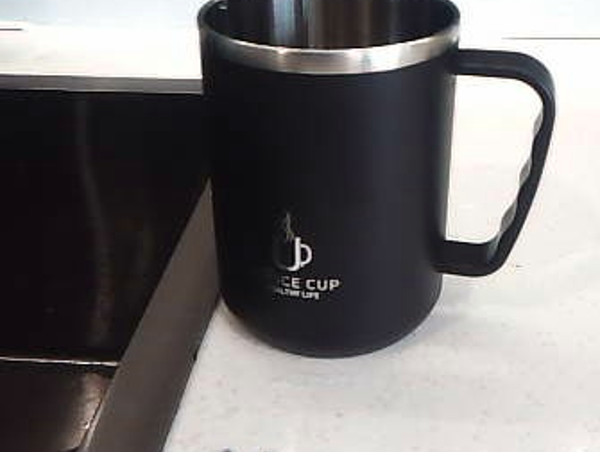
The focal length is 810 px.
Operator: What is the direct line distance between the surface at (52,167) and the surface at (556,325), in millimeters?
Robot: Around 335 millimeters
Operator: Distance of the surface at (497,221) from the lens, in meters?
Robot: Around 0.356 meters
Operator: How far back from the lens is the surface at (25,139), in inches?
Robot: Around 19.7 inches
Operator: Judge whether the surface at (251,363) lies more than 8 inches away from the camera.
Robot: Yes
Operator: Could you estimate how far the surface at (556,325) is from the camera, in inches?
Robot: Around 11.4 inches
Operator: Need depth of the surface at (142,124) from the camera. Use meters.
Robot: Around 0.487 meters
